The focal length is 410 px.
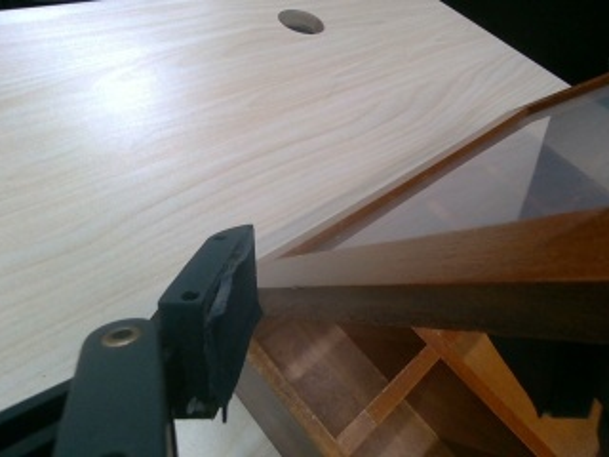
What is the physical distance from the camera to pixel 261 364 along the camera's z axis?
155mm

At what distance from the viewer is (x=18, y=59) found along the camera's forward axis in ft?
1.013

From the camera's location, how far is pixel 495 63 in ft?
1.569

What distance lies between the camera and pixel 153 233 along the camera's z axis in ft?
0.792

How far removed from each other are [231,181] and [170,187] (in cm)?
3.8

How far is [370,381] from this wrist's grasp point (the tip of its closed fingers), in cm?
12.1

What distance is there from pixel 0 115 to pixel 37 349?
168 millimetres

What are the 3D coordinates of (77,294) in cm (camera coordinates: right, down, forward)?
(-11.3, 3.3, 21.1)

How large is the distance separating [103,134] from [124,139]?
0.045 feet

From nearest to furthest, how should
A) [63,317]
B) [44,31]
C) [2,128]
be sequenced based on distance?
[63,317] < [2,128] < [44,31]

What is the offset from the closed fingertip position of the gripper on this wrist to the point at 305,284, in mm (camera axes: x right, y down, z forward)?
(-16, 8, 3)

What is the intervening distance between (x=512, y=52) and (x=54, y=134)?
1.691ft

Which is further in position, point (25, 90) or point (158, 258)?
point (25, 90)

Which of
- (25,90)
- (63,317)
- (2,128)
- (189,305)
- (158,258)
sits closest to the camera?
(189,305)

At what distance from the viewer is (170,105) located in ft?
1.023

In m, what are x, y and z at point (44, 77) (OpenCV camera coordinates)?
(-0.184, -0.108, 0.303)

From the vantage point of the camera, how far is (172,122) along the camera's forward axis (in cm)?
30.1

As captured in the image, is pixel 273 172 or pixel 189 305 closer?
pixel 189 305

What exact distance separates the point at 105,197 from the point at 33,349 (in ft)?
0.308

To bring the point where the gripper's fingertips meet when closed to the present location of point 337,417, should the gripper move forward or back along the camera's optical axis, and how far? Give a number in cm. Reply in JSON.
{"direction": "forward", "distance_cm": 8.2}

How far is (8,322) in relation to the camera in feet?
0.647

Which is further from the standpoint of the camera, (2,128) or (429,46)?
(429,46)

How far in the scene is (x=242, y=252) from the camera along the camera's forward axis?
3.66 inches

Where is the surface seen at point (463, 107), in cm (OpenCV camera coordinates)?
(15.7, -11.9, 39.9)

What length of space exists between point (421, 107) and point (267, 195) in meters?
0.194

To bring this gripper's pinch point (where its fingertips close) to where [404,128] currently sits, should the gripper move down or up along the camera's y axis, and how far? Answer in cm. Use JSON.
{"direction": "up", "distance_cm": 9.5}

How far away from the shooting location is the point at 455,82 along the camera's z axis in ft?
1.404
